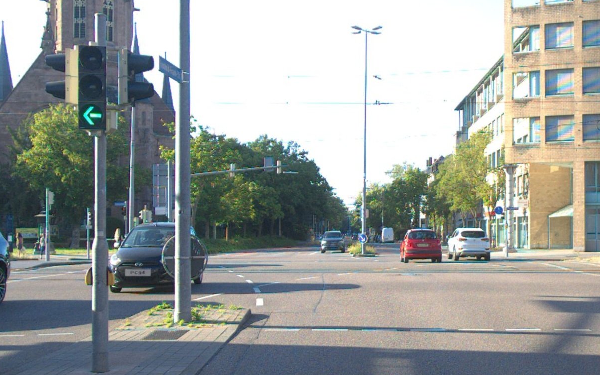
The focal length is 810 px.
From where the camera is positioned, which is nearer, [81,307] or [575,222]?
[81,307]

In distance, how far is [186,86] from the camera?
12.4m

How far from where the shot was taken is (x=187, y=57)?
491 inches

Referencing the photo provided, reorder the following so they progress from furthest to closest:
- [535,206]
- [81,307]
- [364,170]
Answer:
[535,206] > [364,170] > [81,307]

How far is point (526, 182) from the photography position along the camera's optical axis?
242 feet

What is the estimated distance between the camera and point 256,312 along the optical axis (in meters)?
13.9

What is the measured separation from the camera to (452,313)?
13112 mm

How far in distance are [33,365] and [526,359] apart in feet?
18.0

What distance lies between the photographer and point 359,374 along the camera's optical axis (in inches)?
316

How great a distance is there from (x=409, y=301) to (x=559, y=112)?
5116 cm

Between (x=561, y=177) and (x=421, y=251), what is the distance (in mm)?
43326

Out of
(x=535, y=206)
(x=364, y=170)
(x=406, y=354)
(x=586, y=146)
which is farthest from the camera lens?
(x=535, y=206)

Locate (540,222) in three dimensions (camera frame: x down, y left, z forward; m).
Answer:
(3.10, -22.30, 72.98)

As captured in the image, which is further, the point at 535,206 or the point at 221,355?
the point at 535,206

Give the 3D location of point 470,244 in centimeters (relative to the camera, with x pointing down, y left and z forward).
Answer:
(273, -860, 4018)

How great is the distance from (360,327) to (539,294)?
6.23 meters

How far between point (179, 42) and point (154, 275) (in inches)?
298

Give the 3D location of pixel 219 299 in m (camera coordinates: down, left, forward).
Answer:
(2.18, 1.64, 16.57)

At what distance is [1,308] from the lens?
53.1 feet

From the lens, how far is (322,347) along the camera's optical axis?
9.87 meters

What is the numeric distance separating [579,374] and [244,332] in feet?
16.5

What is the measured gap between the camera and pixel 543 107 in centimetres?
6301

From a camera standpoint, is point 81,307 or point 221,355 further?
point 81,307
